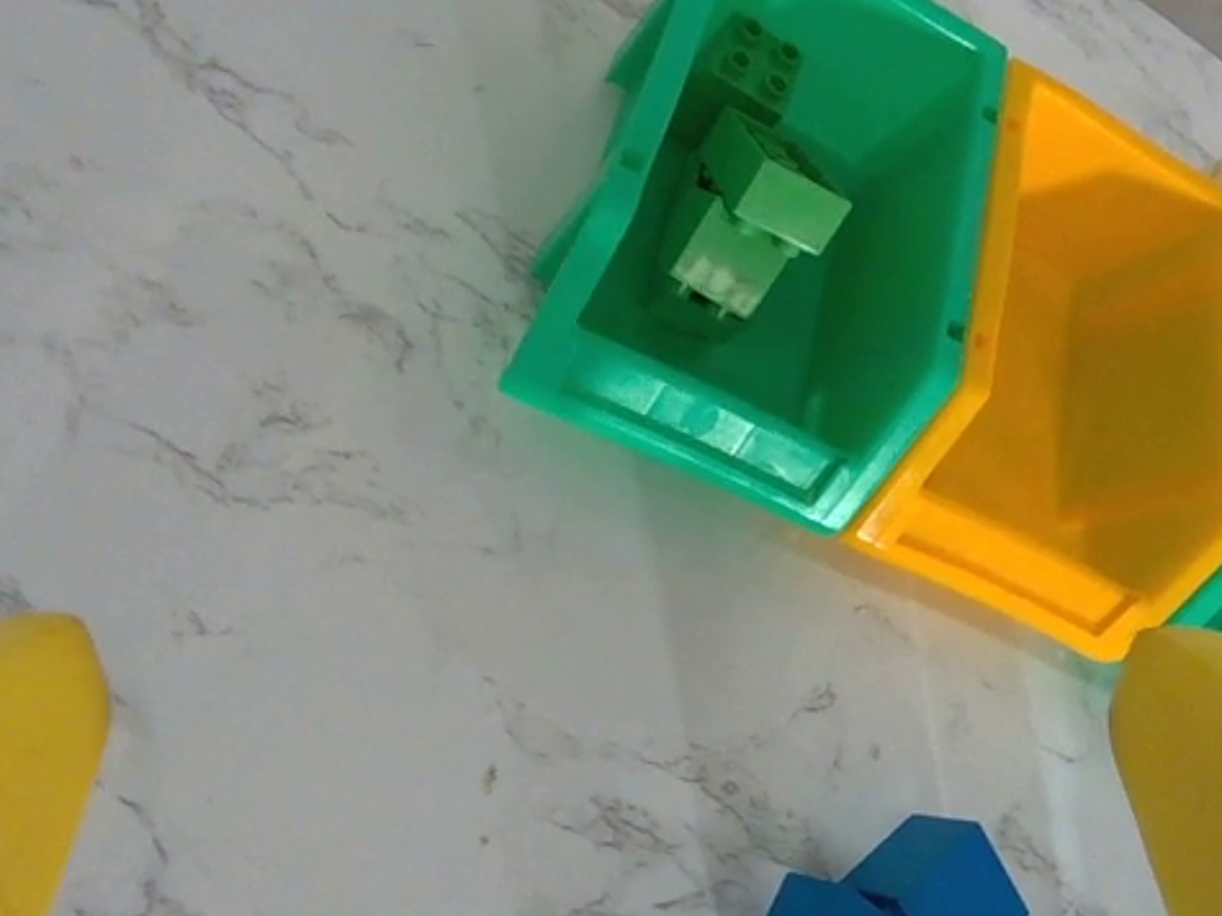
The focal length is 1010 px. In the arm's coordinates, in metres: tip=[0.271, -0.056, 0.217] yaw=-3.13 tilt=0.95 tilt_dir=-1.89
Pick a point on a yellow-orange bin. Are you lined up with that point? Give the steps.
Yellow-orange bin: at (1068, 261)
Going straight down, the gripper lands at: (290, 711)
Offset right in the picture ≈ 0.298 m
Offset up in the picture ≈ 0.191 m
Picture right, in the arm's axes = (cos(yaw), sin(yaw)) = (cos(-3.13), sin(-3.13)) = (-1.000, -0.012)
Picture up, in the arm's axes = (-sin(yaw), cos(yaw)) = (0.012, -1.000)
Move = offset right · picture right + offset up · picture up = 0.298 · (-1.000, -0.012) + 0.191 · (0.012, -1.000) = (-0.296, -0.195) m
New position = tip + move = (0.271, -0.056) + (-0.296, -0.195) = (-0.025, -0.251) m
Distance to move = √((-0.296)² + (-0.195)²) = 0.354 m
Lined up (within 0.02 m)? 0.354 ≥ 0.02, so no
